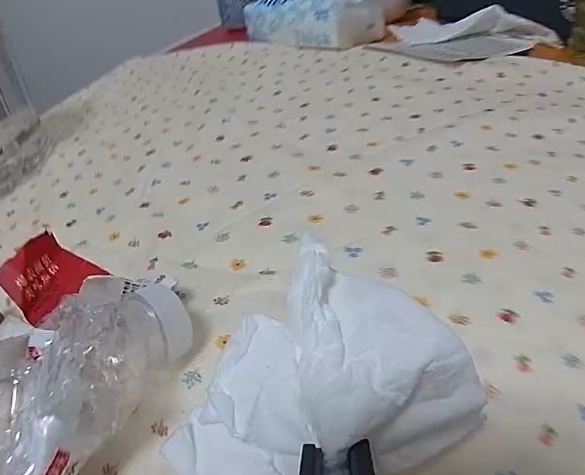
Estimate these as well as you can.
[request] Given 190 millimeters, is pixel (310, 161) nearer the camera than that? Yes or no?
[reply] no
[request] Is pixel (132, 438) set back farther from the camera than pixel (450, 273)? Yes or no?
[reply] no
[request] What's the camera's distance to pixel (494, 352), in millimetres? Digits only.
[reply] 167
[request] How far does pixel (351, 288) lie from the point of view of this shot, in millimetres? Digits only.
[reply] 158
[request] Tell me the distance between pixel (494, 352) and pixel (351, 288). Use millimetres. Digits only.
[reply] 63
